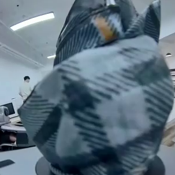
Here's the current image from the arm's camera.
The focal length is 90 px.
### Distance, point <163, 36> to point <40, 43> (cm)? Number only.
647

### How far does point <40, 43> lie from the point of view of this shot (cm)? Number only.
495

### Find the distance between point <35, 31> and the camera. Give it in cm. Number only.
371

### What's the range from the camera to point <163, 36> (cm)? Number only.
246

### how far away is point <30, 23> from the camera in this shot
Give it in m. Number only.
2.07

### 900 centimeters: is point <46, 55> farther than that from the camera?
No.

